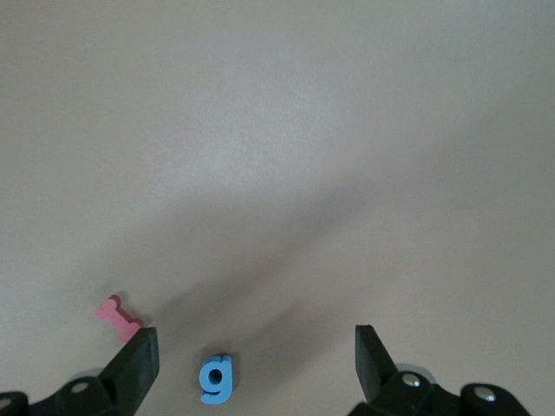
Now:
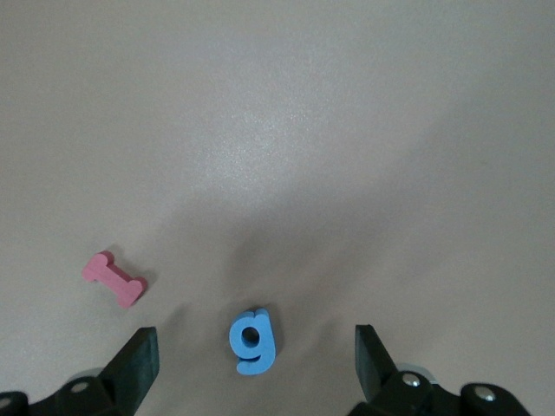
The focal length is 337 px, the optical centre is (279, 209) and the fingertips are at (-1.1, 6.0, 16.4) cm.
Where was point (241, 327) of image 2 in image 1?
[209, 368]
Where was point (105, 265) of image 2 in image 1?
[113, 308]
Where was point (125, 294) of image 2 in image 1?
[125, 332]
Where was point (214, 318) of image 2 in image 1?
[190, 357]
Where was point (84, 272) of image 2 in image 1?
[96, 311]
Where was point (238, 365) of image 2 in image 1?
[202, 396]
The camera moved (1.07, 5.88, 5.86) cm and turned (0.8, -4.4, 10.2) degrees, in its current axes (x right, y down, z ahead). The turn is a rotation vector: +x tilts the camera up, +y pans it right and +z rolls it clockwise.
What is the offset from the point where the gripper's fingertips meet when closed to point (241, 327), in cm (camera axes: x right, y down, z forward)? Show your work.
In image 1: (209, 368)
Lens distortion: small
Without the rotation = (209, 368) rotated by (-0.8, 4.4, -10.2) degrees = (265, 380)
Parallax in y = 380 − 327 = 53 px
Pixels from centre = 380 − 209 = 171 px
Depth = (focal length × move down − pixels from centre × move ahead) ÷ parallax = (337 × 5.88 − 171 × 5.86) ÷ 53 = (1981.56 − 1002.06) ÷ 53 = 979.5 ÷ 53 = 18.5 cm
Right of the camera = (x − centre x) × depth ÷ focal length = (241 − 279) × 18.5 ÷ 337 = -2.1 cm
Down from the camera = (y − centre y) × depth ÷ focal length = (327 − 209) × 18.5 ÷ 337 = 6.5 cm
From the fingertips = (right, down, depth) − fingertips = (-2.1, 6.5, 18.5) − (-1.1, 6.0, 16.4) = (-1.0, 0.5, 2.1) cm
Between the fingers? no
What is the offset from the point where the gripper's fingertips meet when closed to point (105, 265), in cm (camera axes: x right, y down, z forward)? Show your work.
In image 1: (113, 308)
Lens distortion: small
Without the rotation = (113, 308) rotated by (-0.8, 4.4, -10.2) degrees = (163, 335)
Parallax in y = 335 − 265 = 70 px
Pixels from centre = 335 − 209 = 126 px
Depth = (focal length × move down − pixels from centre × move ahead) ÷ parallax = (337 × 5.88 − 126 × 5.86) ÷ 70 = (1981.56 − 738.36) ÷ 70 = 1243.2 ÷ 70 = 17.8 cm
Right of the camera = (x − centre x) × depth ÷ focal length = (105 − 279) × 17.8 ÷ 337 = -9.2 cm
Down from the camera = (y − centre y) × depth ÷ focal length = (265 − 209) × 17.8 ÷ 337 = 3.0 cm
From the fingertips = (right, down, depth) − fingertips = (-9.2, 3.0, 17.8) − (-1.1, 6.0, 16.4) = (-8.1, -3.0, 1.4) cm
Between the fingers? no
